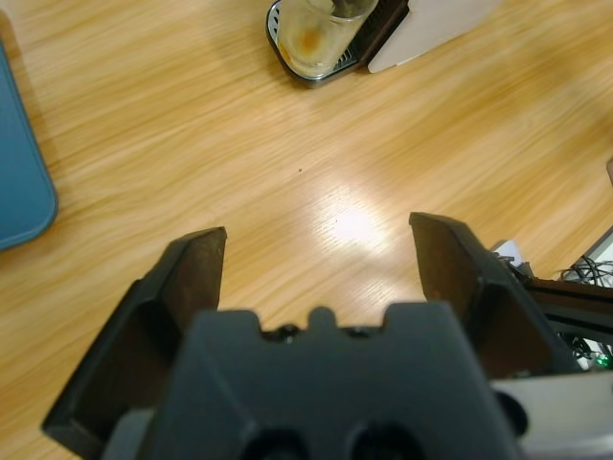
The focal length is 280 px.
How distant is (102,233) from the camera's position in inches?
10.18

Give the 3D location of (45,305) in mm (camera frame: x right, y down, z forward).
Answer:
(-236, 50, 247)

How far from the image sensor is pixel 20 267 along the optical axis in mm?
241

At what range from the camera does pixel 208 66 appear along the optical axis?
281mm

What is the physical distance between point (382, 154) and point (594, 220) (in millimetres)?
394

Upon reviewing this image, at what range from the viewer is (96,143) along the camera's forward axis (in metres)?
0.256

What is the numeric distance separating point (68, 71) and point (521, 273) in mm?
537

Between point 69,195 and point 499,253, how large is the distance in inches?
19.15

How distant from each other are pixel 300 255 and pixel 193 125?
6.62 inches

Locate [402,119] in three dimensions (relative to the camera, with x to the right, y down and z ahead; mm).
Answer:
(109, -156, 344)

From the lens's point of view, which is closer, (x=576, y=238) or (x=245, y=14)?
(x=245, y=14)

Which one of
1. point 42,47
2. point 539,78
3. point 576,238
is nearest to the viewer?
point 42,47

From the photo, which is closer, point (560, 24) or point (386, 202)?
point (386, 202)

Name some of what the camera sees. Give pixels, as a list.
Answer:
- drip tray (347, 60)

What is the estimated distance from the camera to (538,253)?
41.4 cm

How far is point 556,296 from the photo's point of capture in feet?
1.009

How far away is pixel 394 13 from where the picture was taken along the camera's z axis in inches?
9.27

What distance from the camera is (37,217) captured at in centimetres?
24.3
